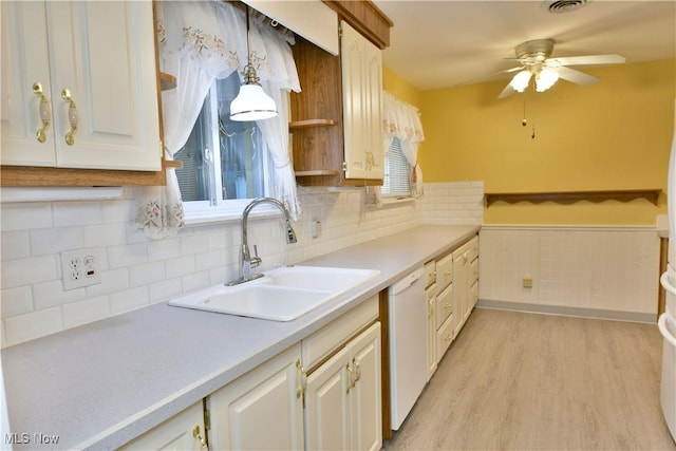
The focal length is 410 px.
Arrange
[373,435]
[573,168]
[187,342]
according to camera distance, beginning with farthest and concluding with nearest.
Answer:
[573,168]
[373,435]
[187,342]

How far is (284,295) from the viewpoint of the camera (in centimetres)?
174

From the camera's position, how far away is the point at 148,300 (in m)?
1.45

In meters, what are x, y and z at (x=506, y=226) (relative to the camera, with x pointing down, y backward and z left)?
(0.01, -4.18, -1.73)

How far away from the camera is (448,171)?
449 cm

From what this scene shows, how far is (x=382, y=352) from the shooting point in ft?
6.29

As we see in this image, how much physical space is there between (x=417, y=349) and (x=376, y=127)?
138 centimetres

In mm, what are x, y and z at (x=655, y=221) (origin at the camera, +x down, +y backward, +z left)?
(-39, -3725, -2898)

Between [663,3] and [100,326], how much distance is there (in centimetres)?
342

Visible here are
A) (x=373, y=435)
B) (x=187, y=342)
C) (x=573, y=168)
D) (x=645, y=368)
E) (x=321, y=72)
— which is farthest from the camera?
(x=573, y=168)

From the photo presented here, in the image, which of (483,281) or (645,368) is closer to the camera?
(645,368)

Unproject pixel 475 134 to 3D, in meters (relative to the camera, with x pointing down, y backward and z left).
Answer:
(-0.96, -4.32, -1.46)

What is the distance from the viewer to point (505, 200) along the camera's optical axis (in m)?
4.28

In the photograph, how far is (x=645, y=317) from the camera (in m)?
3.71

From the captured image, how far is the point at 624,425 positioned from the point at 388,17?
2.73 meters

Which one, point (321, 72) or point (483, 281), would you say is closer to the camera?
point (321, 72)

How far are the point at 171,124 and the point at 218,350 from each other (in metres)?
0.87

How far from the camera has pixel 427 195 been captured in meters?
4.58

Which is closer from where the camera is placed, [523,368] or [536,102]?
[523,368]

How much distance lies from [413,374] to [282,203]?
1168 millimetres

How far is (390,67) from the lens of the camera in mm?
3672

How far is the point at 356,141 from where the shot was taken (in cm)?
235

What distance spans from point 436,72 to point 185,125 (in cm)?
293
